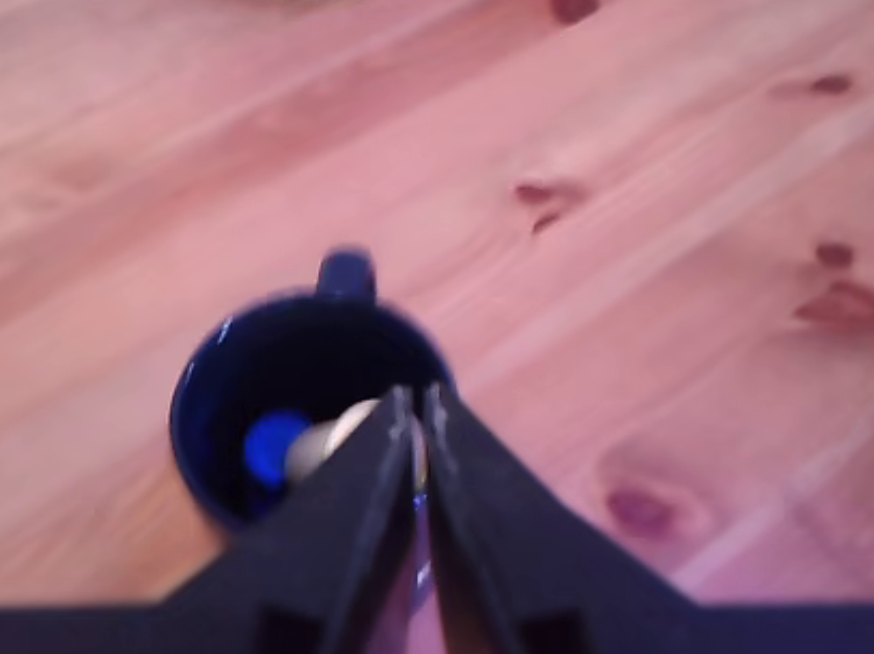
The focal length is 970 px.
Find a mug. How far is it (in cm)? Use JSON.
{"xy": [300, 356], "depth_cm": 31.3}
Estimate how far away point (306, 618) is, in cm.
6.6
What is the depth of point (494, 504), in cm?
9.3
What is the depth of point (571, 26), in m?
0.506
